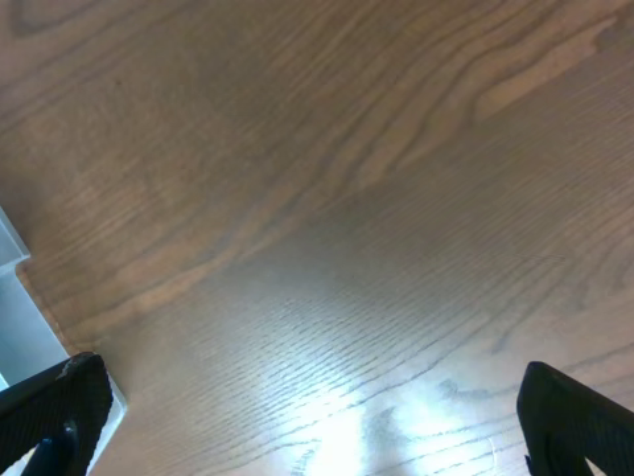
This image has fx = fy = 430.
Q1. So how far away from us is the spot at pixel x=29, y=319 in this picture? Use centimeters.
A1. 38.0 centimeters.

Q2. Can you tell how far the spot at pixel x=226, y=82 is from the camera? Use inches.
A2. 13.4 inches.

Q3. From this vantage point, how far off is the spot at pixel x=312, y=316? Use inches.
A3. 14.6 inches.

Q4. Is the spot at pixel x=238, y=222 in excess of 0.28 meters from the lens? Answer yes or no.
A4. Yes.

